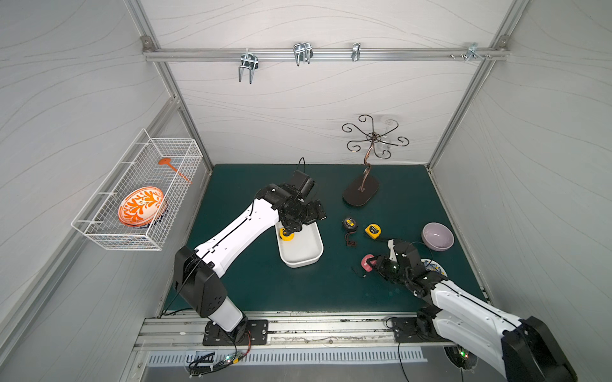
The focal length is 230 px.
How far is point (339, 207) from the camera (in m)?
1.098
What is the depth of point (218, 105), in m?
0.992
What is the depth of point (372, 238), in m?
0.963
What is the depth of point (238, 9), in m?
0.746
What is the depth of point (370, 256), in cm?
87.2
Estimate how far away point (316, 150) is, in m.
1.190
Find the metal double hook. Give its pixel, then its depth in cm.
(249, 60), 79.6 cm
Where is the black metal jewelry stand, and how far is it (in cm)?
(361, 192), 111.0 cm
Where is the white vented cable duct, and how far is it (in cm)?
(269, 356), 70.8 cm
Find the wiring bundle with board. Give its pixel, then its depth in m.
(194, 370), 0.686 m
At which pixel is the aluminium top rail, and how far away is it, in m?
(243, 56), 0.797 m
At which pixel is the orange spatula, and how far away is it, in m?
(163, 160), 0.792 m
